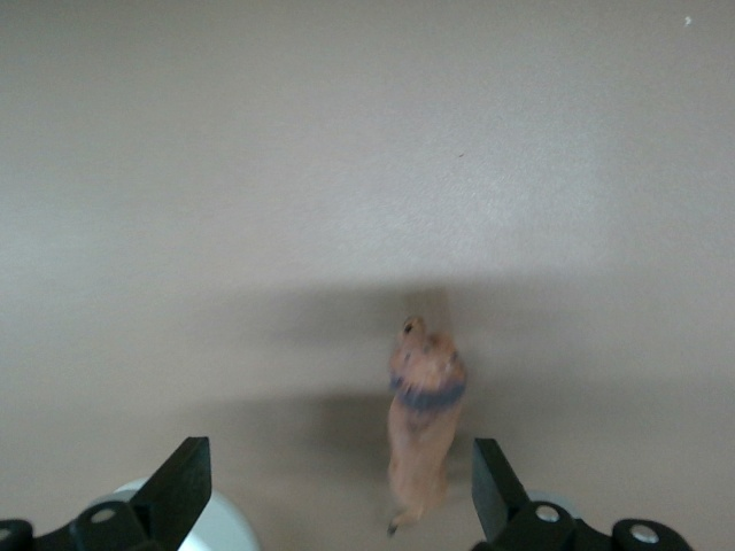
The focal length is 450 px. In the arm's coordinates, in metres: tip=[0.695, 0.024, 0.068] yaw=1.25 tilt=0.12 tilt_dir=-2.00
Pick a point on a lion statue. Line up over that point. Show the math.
Lion statue: pixel (423, 431)
Spot straight below the gripper: (370, 382)
Gap right in the image ≈ 0.028 m
Gap up in the image ≈ -0.006 m
Image right, in the arm's axes = (cos(yaw), sin(yaw)) = (cos(1.25), sin(1.25)) = (0.315, 0.949)
Image up, in the arm's axes = (-sin(yaw), cos(yaw)) = (-0.949, 0.315)
Move = gap right × image right + gap up × image up = 0.028 × (0.315, 0.949) + (-0.006) × (-0.949, 0.315) = (0.015, 0.025) m
Goal = tip + move = (0.695, 0.024) + (0.015, 0.025) = (0.710, 0.049) m
Distance to move = √(0.015² + 0.025²) = 0.029 m
Already lined up (within 0.02 m)? 0.029 ≥ 0.02, so no
